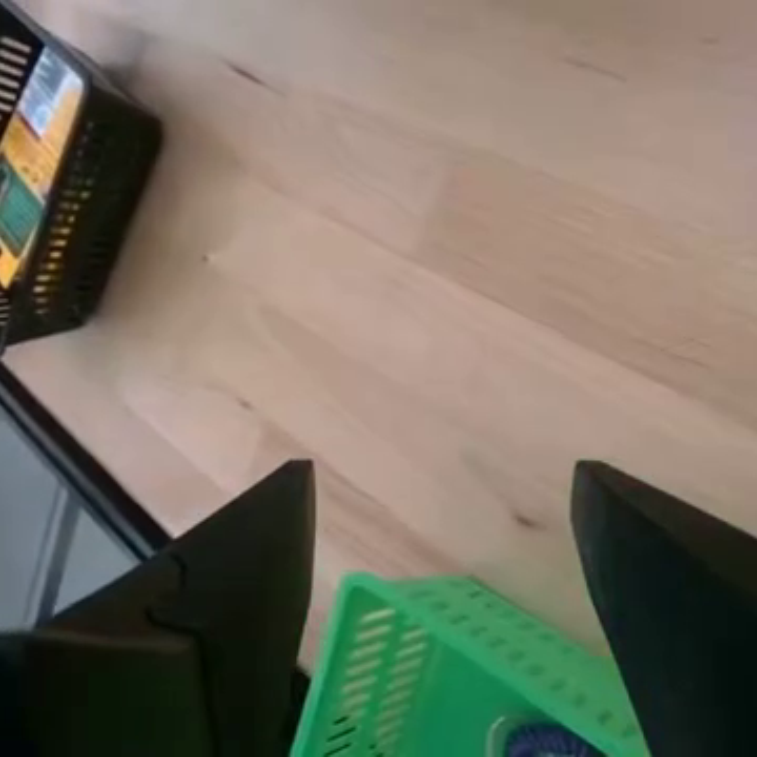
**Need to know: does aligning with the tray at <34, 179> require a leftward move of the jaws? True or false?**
true

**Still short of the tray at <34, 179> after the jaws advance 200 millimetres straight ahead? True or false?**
true

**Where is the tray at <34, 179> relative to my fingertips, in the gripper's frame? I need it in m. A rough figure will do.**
0.19 left, 0.03 up and 0.27 forward

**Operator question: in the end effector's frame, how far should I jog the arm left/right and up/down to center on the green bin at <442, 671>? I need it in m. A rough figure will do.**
0.01 right and 0.15 down

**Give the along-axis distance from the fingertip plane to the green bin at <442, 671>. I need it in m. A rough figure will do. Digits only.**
0.11

